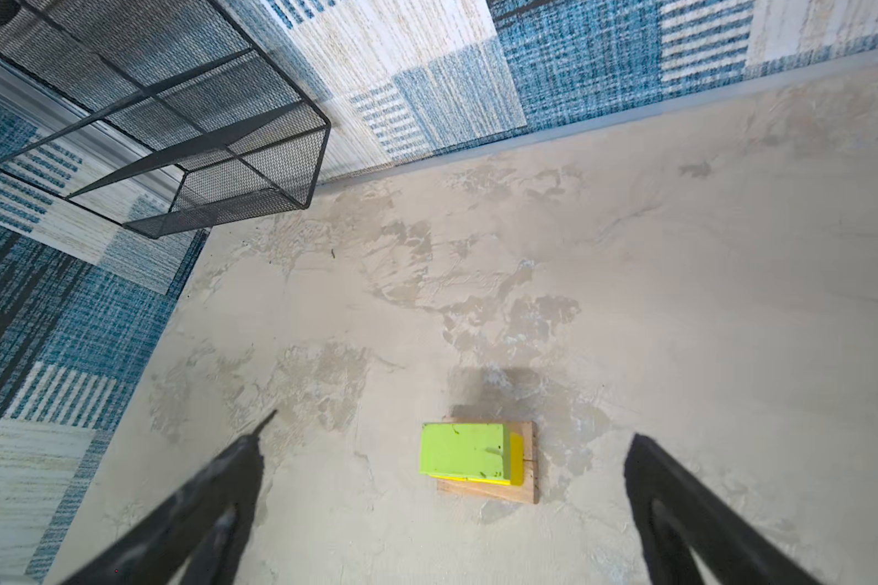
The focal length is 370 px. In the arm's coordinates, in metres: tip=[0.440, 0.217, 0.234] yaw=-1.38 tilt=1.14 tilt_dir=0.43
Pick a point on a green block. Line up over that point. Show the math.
Green block: pixel (462, 450)
Where the gripper would land: (584, 502)
Error right in the picture ≈ -0.063 m
Error up in the picture ≈ 0.026 m
Picture right, in the arm's axes = (cos(yaw), sin(yaw)) = (cos(-1.38), sin(-1.38)) = (0.190, -0.982)
Picture up, in the arm's axes = (-sin(yaw), cos(yaw)) = (0.982, 0.190)
Move = error right × picture right + error up × picture up = -0.063 × (0.190, -0.982) + 0.026 × (0.982, 0.190) = (0.014, 0.067) m
Target = tip + move = (0.440, 0.217) + (0.014, 0.067) = (0.454, 0.284) m
Distance to move = √(0.014² + 0.067²) = 0.068 m
Lined up already (within 0.02 m)? 0.068 ≥ 0.02, so no
